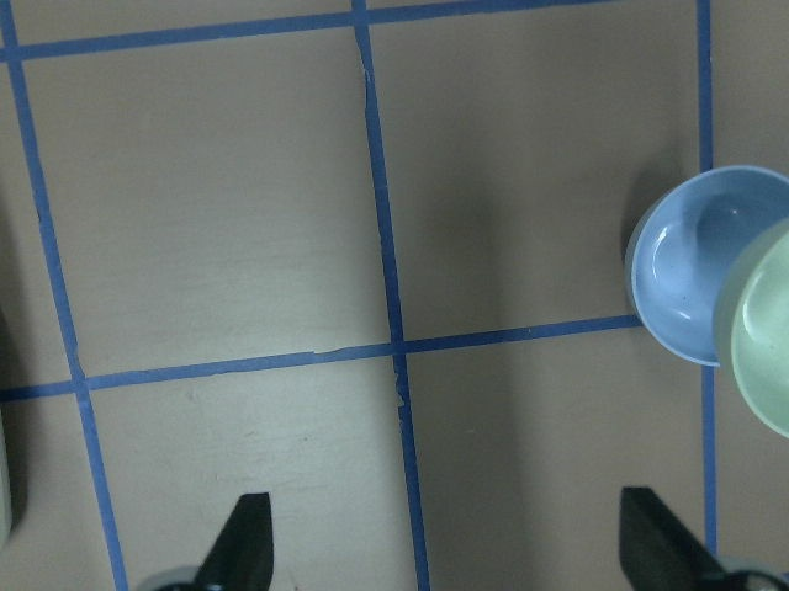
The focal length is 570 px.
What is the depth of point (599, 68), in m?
0.41
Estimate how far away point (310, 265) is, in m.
0.42
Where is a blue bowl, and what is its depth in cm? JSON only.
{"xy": [692, 234], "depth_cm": 42.2}
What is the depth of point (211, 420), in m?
0.43
